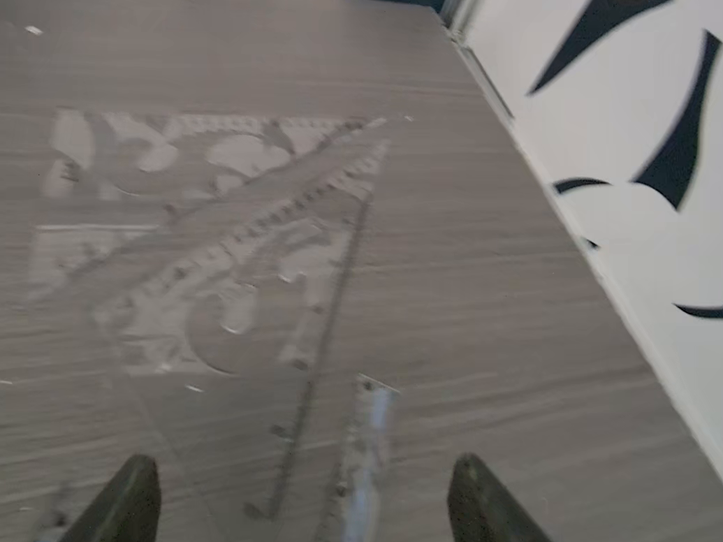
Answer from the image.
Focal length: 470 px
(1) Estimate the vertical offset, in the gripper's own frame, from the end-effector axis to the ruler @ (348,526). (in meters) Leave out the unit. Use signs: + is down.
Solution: 0.117
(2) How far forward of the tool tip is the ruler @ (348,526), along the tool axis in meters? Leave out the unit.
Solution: 0.062
